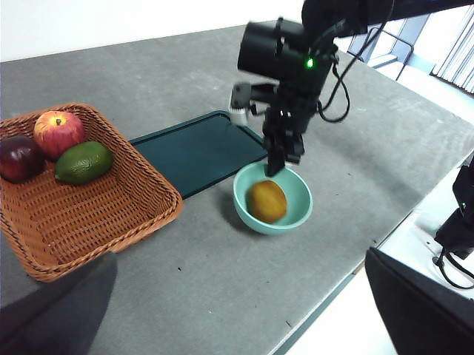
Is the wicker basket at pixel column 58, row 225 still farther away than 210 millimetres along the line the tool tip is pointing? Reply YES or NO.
YES

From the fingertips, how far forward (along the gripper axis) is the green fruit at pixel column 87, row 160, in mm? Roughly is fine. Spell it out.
three hundred fifty-eight millimetres

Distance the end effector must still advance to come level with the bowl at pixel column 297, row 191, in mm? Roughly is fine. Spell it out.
three hundred eighty-seven millimetres

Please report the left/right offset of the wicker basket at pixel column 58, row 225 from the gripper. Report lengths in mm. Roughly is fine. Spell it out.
left by two hundred forty-nine millimetres

